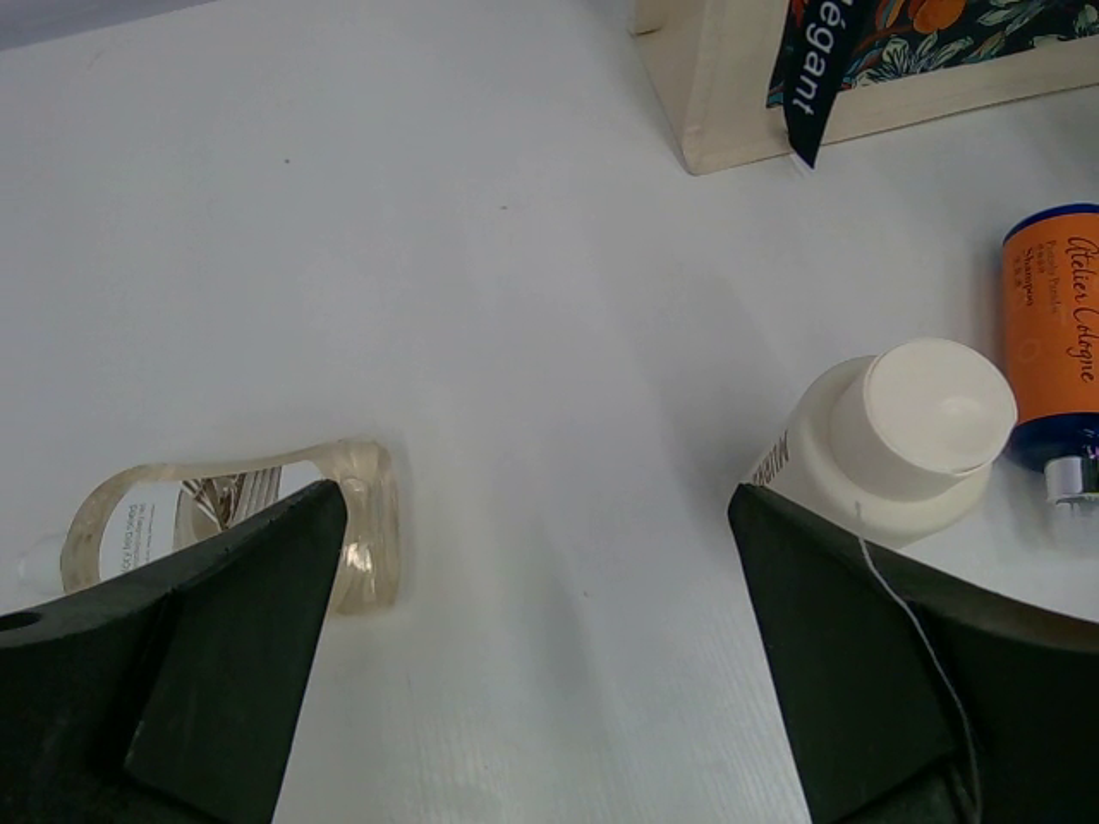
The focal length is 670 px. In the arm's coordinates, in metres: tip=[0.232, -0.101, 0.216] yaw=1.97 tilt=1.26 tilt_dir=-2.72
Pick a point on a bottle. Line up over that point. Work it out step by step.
Bottle: pixel (890, 442)
Going straight down, the gripper lands at: (574, 614)
Error right in the picture ≈ 0.103 m
Error up in the picture ≈ 0.034 m
Picture right, in the arm's axes = (cos(yaw), sin(yaw)) = (cos(1.97), sin(1.97)) = (-0.389, 0.921)
Picture up, in the arm's axes = (-sin(yaw), cos(yaw)) = (-0.921, -0.389)
Move = error right × picture right + error up × picture up = 0.103 × (-0.389, 0.921) + 0.034 × (-0.921, -0.389) = (-0.071, 0.082) m
Goal = tip + move = (0.232, -0.101) + (-0.071, 0.082) = (0.161, -0.019) m
Distance to move = √((-0.071)² + 0.082²) = 0.108 m
Lined up to begin with (within 0.02 m)? 0.108 ≥ 0.02, so no
